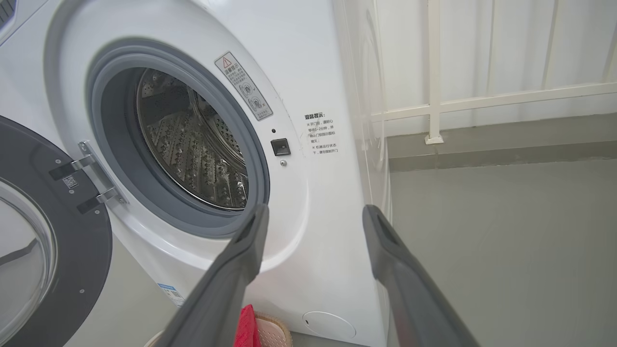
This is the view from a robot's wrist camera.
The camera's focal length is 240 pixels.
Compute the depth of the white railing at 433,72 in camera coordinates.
80.3 cm.

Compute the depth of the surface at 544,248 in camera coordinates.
54.6 cm.

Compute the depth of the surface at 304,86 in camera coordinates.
22.8 cm.

